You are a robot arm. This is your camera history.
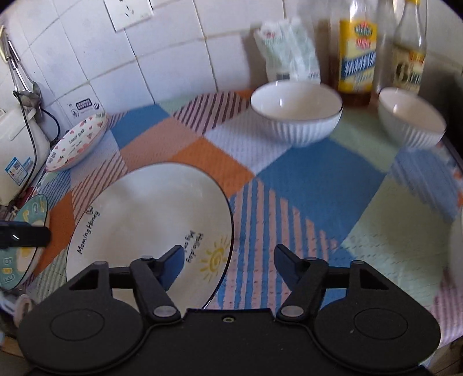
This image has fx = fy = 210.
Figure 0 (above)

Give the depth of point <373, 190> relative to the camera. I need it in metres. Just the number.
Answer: 0.208
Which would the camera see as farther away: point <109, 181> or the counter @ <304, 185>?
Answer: point <109, 181>
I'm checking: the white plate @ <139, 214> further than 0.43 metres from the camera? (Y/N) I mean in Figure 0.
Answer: N
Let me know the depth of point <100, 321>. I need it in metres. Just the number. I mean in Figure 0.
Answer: 0.046
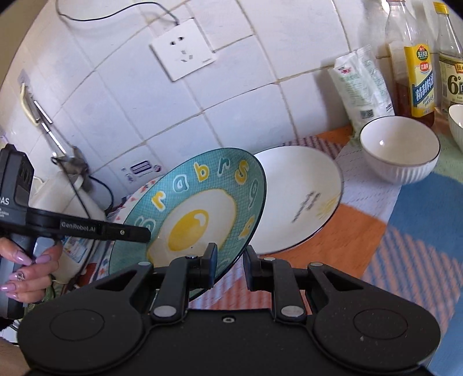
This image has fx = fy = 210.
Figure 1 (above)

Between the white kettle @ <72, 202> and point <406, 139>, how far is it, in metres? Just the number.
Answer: 0.665
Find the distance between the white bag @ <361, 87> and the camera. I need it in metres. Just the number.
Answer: 0.262
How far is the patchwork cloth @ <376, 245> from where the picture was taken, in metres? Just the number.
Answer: 0.197
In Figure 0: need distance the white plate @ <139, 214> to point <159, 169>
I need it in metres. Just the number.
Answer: 0.059
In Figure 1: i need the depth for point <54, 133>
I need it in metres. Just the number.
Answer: 0.411
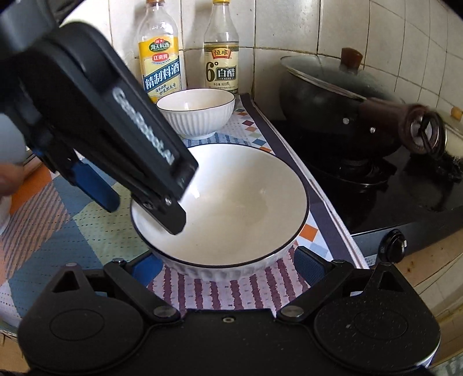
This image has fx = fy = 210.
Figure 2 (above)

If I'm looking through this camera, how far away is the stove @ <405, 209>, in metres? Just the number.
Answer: 0.278
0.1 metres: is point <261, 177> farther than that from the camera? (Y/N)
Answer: Y
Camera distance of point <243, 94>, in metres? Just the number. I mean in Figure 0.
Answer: 0.386
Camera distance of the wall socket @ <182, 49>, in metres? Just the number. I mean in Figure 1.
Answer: 0.292
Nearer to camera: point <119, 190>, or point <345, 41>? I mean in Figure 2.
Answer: point <119, 190>
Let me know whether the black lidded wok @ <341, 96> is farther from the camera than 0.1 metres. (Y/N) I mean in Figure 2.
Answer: Y
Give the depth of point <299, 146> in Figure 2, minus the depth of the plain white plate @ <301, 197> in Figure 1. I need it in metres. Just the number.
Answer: 0.057
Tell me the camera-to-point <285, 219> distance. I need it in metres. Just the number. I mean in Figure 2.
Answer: 0.135
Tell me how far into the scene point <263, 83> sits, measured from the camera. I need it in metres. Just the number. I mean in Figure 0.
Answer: 0.380
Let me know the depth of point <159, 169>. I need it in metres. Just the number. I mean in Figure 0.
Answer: 0.248
